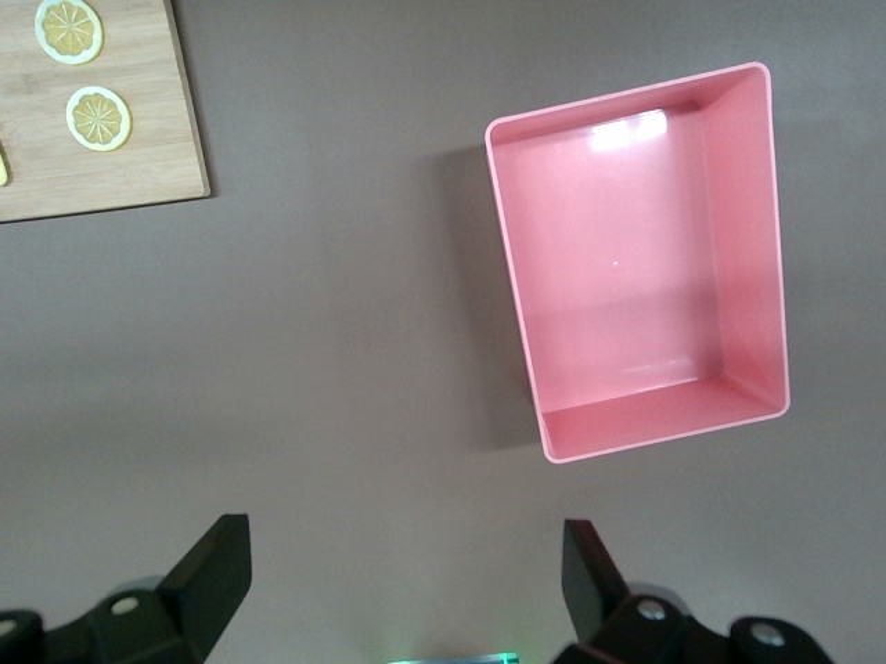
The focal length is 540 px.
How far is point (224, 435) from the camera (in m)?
0.611
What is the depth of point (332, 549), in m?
0.649
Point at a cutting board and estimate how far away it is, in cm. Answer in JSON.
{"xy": [57, 176], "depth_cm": 52.3}
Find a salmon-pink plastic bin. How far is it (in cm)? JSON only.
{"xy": [634, 194], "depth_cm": 55.7}
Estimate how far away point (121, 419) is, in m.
0.602
